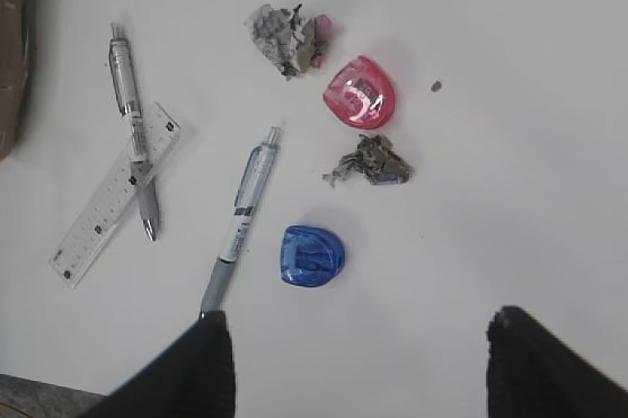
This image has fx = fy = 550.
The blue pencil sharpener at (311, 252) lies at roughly 347 mm from the camera.
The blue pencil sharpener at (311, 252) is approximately 41 mm in width.
